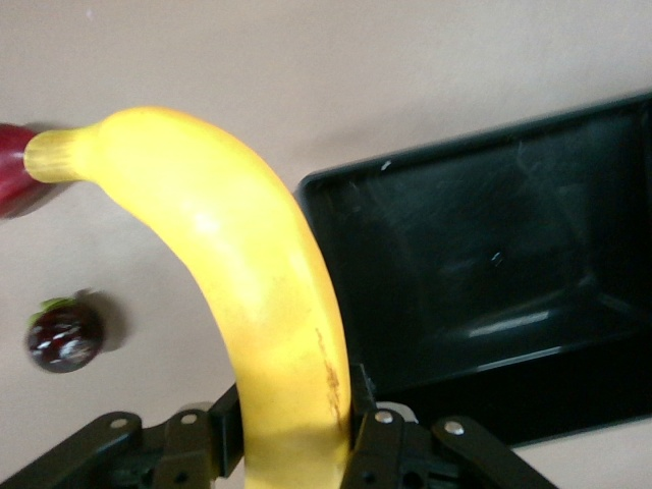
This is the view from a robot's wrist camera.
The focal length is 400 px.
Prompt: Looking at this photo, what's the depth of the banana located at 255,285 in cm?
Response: 11.1

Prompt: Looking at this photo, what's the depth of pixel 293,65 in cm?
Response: 33.6

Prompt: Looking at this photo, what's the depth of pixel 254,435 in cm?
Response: 12.0

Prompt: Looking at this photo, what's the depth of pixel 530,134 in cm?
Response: 34.5

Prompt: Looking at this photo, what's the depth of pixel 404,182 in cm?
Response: 35.6

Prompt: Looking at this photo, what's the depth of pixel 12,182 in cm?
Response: 31.1

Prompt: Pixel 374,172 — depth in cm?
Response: 35.1

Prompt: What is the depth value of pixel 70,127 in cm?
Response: 34.4

